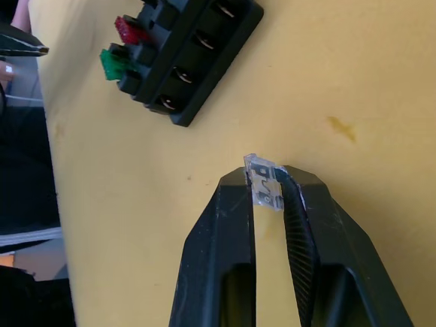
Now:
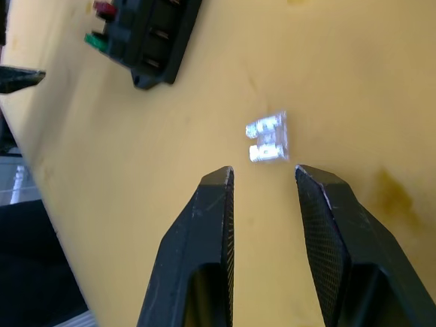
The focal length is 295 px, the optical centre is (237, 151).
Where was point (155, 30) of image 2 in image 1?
[177, 72]
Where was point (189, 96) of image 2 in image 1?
[199, 154]
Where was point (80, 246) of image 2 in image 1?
[74, 225]
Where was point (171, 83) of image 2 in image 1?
[186, 126]
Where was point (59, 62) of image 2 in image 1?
[88, 15]
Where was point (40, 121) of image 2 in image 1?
[61, 69]
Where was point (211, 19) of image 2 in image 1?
[244, 79]
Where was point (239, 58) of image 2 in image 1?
[259, 150]
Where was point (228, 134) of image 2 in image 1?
hidden
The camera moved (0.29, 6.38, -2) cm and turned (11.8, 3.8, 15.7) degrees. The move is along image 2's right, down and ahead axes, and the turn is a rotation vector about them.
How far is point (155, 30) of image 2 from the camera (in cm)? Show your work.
Match in image 1: (177, 72)
Lens distortion: small
Corrected for the turn = (177, 72) rotated by (-11.8, -3.8, -15.7) degrees = (148, 154)
Shift in y = 154 - 30 = 124 px
Pixels from centre = 154 - 151 = 3 px
Depth = (focal length * move down - pixels from centre * move ahead) / shift = (295 * 6.38 - 3 * (-2)) / 124 = (1882.1 - (-6)) / 124 = 1888.1 / 124 = 15.2 cm
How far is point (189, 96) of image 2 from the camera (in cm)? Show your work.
Match in image 1: (199, 154)
Lens distortion: small
Corrected for the turn = (199, 154) rotated by (-11.8, -3.8, -15.7) degrees = (189, 229)
Shift in y = 229 - 96 = 133 px
Pixels from centre = 229 - 151 = 78 px
Depth = (focal length * move down - pixels from centre * move ahead) / shift = (295 * 6.38 - 78 * (-2)) / 133 = (1882.1 - (-156)) / 133 = 2038.1 / 133 = 15.3 cm
